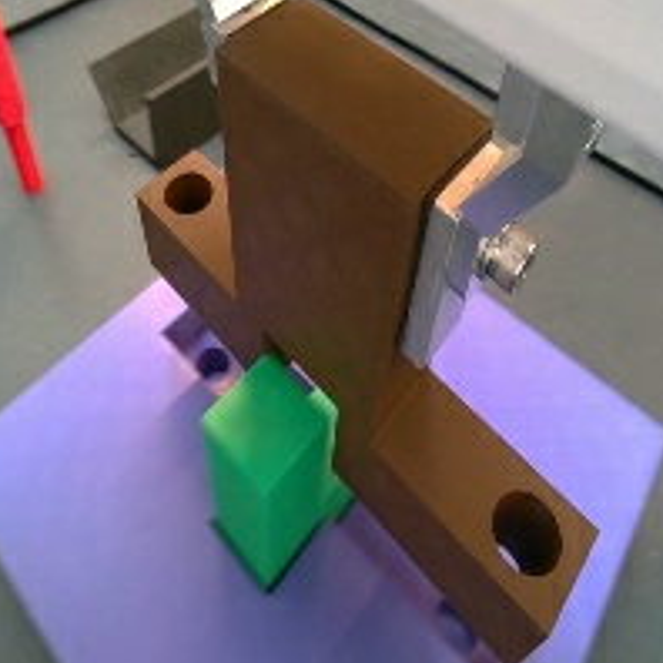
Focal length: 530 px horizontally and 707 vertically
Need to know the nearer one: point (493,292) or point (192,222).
Point (192,222)
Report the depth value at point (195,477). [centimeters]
21.7cm
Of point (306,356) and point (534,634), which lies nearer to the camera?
Point (534,634)
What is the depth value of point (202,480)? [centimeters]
21.6cm
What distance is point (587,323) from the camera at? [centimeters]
35.5cm
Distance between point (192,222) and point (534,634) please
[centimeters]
15.7cm
